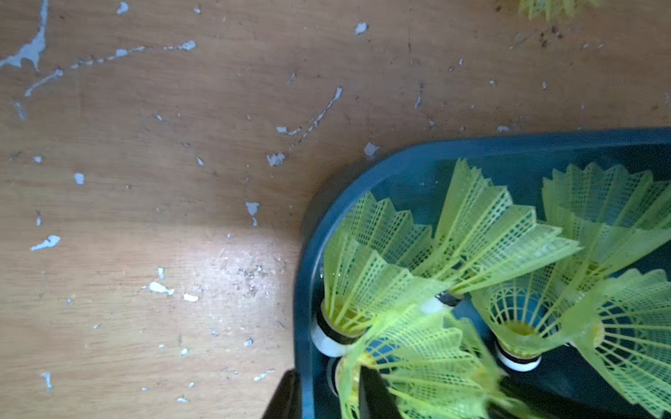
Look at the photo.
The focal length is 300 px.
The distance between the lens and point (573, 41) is 0.175 m.
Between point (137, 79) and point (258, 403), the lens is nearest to point (137, 79).
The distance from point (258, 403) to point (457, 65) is 0.214 m.
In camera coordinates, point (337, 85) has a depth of 0.146 m.
